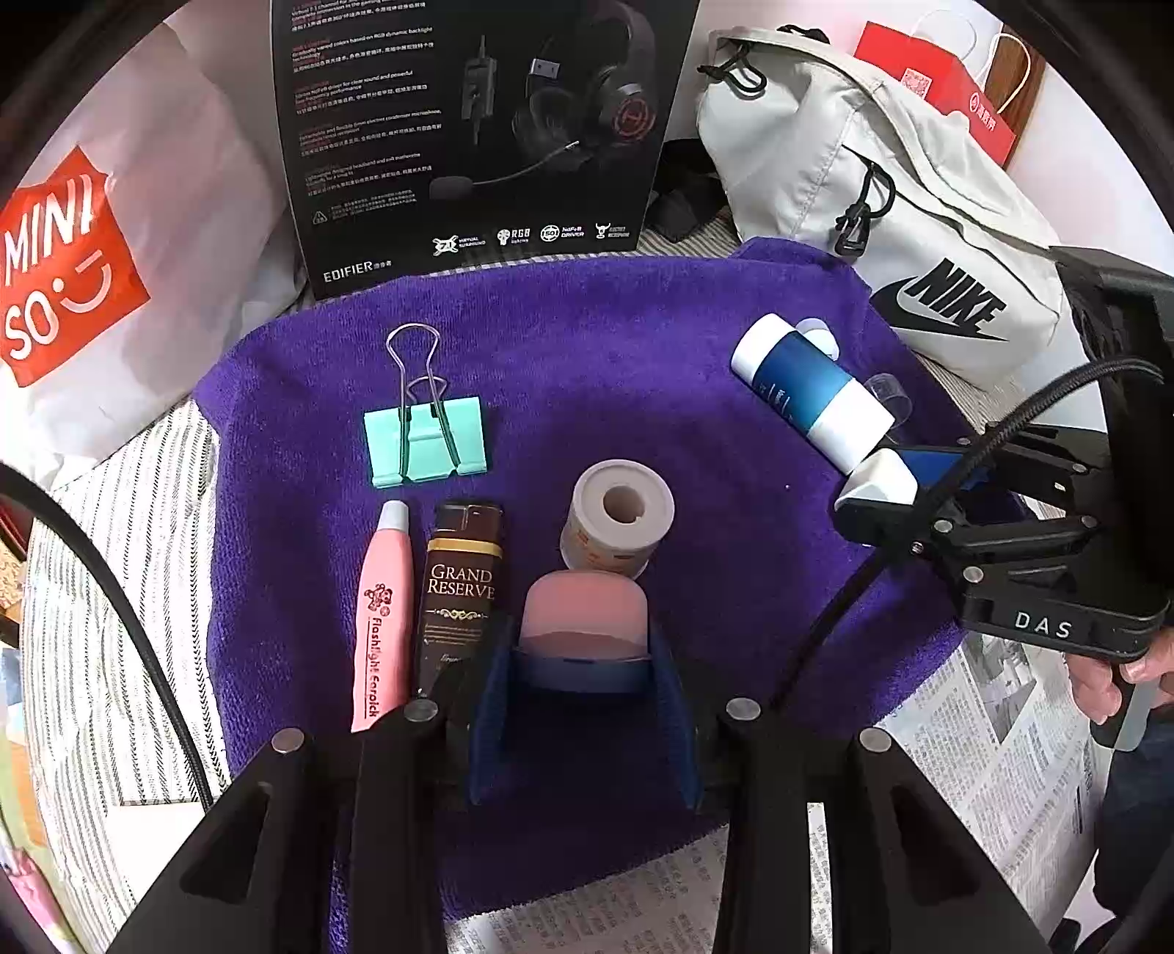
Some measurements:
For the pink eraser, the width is 3.2 centimeters.
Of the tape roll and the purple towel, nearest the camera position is the tape roll.
